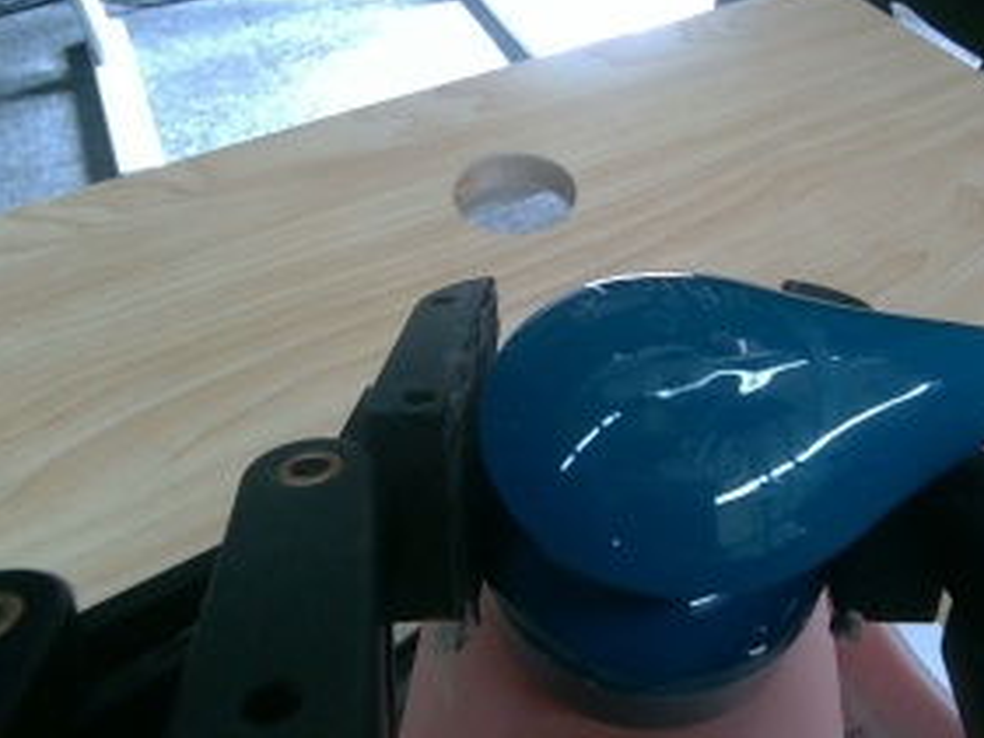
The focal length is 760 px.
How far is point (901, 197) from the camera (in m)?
0.315
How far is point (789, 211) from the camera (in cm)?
30.8
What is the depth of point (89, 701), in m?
0.061
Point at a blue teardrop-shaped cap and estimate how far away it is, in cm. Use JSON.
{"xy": [723, 414], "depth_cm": 7.4}
